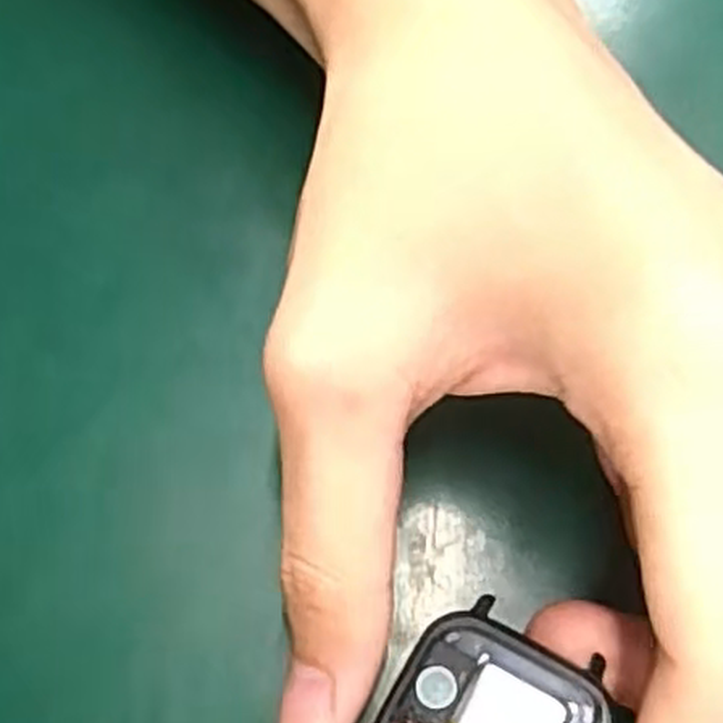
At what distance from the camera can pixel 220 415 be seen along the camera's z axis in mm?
198

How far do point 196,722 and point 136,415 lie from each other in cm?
6.1

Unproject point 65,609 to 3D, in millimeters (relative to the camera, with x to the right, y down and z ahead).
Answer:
(-55, 46, 186)

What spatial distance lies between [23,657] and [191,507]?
0.131ft

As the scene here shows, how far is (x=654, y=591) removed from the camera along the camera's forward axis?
138mm

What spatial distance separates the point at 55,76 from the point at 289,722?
0.511 ft

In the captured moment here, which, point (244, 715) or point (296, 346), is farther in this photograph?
point (244, 715)

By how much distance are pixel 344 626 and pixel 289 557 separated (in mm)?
15

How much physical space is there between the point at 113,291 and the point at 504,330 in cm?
9.8

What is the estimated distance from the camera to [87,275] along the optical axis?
0.218 m

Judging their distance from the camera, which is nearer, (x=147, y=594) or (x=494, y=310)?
(x=494, y=310)

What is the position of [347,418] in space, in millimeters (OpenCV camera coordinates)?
(-2, 10, 160)

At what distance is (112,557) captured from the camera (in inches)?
7.40

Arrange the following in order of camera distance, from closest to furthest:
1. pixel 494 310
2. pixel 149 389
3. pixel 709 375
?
1. pixel 709 375
2. pixel 494 310
3. pixel 149 389

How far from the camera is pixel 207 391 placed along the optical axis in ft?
0.661

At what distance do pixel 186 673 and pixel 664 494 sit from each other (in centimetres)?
9.8

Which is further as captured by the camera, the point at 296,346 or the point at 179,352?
the point at 179,352

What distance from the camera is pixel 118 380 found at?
0.673 ft

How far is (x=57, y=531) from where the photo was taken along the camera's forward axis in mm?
191

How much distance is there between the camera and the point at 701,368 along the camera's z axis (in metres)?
0.132

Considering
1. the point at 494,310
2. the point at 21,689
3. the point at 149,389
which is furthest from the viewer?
the point at 149,389

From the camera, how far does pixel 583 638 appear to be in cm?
17.3

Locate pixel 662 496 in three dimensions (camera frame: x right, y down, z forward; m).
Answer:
(0.043, 0.019, 0.135)
